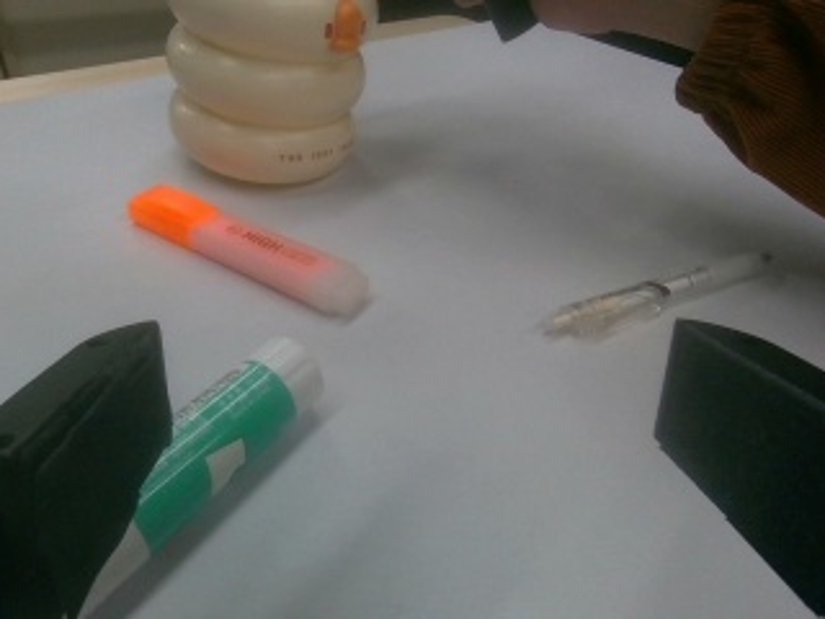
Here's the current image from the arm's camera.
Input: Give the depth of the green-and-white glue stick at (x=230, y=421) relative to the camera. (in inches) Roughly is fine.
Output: 6
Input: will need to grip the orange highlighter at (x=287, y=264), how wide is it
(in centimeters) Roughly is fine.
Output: 2
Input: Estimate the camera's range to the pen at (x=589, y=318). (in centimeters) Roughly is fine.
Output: 24
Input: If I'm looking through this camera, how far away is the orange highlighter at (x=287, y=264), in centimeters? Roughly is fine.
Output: 23
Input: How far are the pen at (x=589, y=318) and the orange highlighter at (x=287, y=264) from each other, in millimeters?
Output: 129
